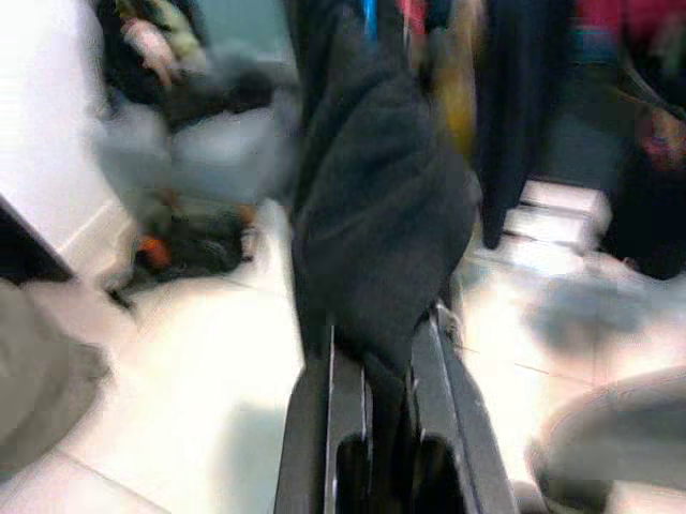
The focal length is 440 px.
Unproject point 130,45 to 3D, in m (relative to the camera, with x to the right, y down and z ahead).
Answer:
(-0.542, -0.499, 1.039)

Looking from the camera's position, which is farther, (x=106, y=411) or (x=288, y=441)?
(x=106, y=411)

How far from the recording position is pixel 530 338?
973 millimetres

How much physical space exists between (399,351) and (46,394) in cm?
107.3

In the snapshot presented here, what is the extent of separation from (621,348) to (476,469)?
3.447 feet

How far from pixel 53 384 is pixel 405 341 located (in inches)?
42.55

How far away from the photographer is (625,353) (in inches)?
36.53

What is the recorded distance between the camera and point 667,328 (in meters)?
0.954

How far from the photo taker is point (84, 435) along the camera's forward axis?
94.4cm

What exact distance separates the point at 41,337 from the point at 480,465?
42.58 inches

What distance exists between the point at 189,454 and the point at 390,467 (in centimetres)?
97.2

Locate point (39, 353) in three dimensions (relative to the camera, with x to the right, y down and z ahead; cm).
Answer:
(-64.7, 20.8, 87.7)

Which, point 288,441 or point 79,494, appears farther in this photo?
point 79,494

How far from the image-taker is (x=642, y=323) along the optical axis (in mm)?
968

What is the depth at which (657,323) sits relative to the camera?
96.4 centimetres

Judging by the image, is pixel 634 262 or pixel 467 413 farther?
pixel 634 262

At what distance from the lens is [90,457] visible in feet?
2.992

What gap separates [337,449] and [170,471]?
99.2 cm

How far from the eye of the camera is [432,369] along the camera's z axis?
6.9 cm

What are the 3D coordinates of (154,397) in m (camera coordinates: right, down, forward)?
(-0.454, 0.329, 0.977)

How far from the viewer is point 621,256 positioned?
986 mm
